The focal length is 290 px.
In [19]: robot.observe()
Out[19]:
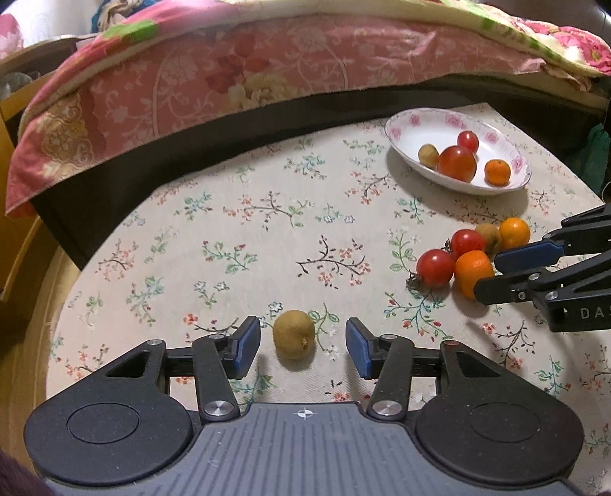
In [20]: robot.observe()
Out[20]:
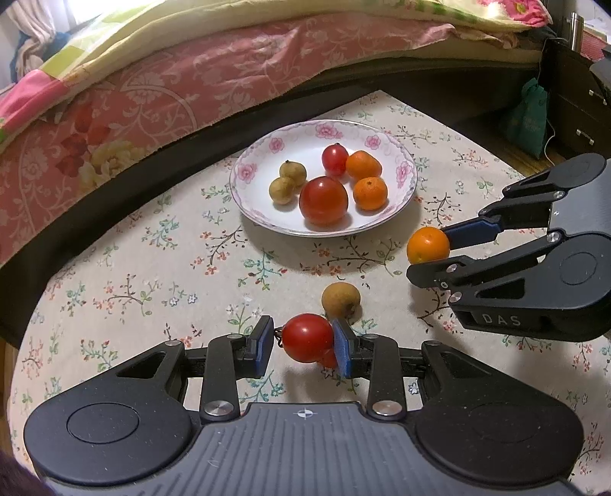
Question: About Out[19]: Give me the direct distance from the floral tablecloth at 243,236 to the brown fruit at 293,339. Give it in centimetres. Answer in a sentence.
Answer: The distance of the floral tablecloth at 243,236 from the brown fruit at 293,339 is about 12 cm.

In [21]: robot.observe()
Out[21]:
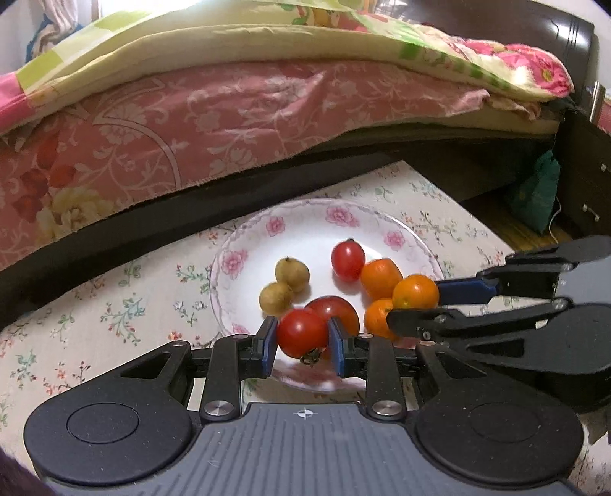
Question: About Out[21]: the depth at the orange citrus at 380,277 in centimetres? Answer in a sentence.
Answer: Along the camera's viewing axis, the orange citrus at 380,277 is 21 cm out.

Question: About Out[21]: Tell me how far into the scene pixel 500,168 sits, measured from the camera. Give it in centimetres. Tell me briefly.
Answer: From the lens, pixel 500,168 is about 62 cm away.

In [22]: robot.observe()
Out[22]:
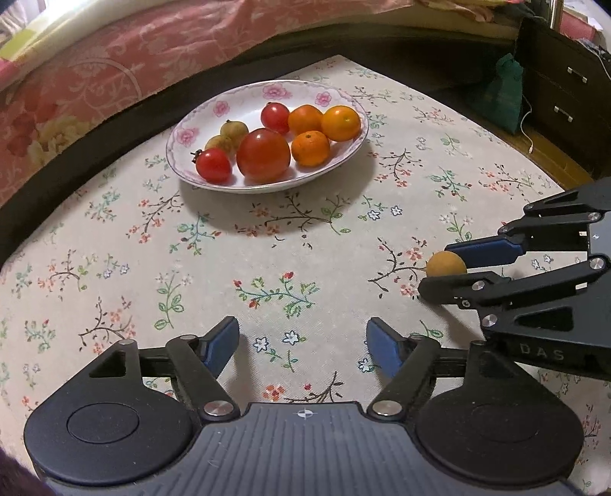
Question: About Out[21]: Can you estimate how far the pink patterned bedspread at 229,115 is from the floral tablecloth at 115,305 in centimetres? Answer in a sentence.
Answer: The estimated distance from the pink patterned bedspread at 229,115 to the floral tablecloth at 115,305 is 21 cm.

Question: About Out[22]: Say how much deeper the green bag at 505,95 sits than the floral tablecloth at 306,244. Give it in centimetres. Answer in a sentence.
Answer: Along the optical axis, the green bag at 505,95 lies beyond the floral tablecloth at 306,244 by 51 cm.

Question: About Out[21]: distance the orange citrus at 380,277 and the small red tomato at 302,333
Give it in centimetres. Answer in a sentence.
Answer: The actual distance between the orange citrus at 380,277 and the small red tomato at 302,333 is close to 9 cm.

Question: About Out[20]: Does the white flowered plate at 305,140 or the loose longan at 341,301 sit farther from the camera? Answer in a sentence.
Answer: Seen from the camera, of the white flowered plate at 305,140 and the loose longan at 341,301 the further one is the white flowered plate.

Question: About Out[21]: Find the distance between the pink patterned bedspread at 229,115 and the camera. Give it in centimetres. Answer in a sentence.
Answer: From where the picture was taken, the pink patterned bedspread at 229,115 is about 24 cm away.

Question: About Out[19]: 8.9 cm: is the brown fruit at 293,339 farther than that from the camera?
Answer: Yes.

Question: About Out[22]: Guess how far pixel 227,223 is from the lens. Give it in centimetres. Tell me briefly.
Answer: The camera sees pixel 227,223 at a depth of 22 cm.

